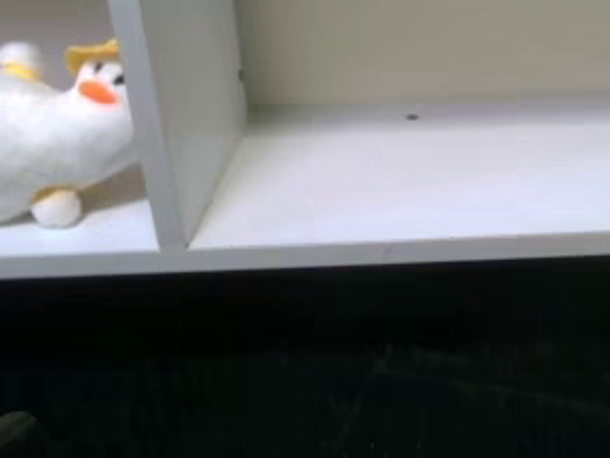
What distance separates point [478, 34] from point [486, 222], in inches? 6.9
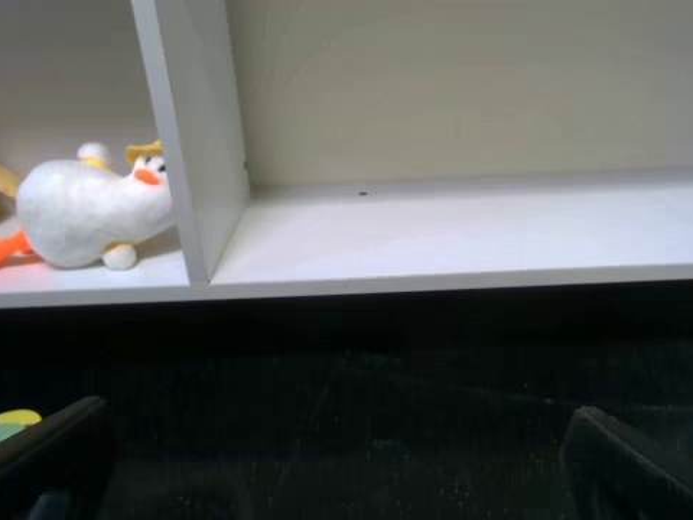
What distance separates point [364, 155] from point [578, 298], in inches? 9.3
